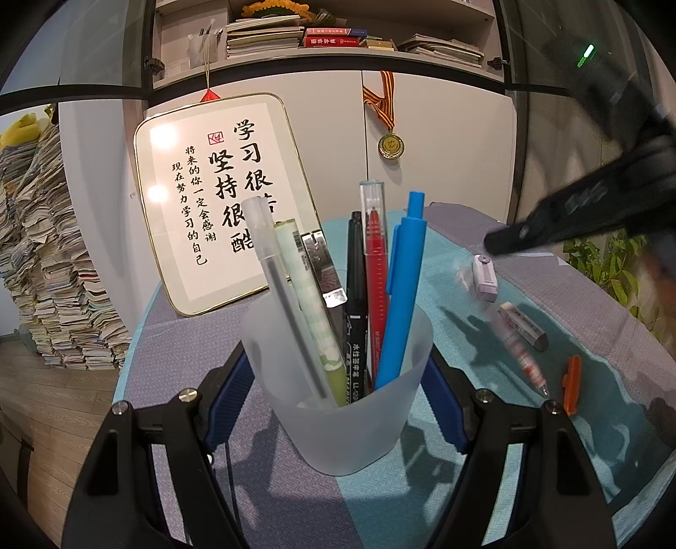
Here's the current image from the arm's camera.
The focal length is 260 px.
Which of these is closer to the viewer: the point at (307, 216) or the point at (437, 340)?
The closer one is the point at (437, 340).

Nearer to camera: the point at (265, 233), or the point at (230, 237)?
That would be the point at (265, 233).

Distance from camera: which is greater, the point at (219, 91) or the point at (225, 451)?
The point at (219, 91) is the more distant one.

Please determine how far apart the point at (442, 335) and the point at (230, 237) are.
roughly 0.23 meters

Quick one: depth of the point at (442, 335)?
It's about 0.21 meters away.

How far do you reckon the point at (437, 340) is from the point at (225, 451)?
roughly 0.18 meters

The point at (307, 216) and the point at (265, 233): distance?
0.20 meters

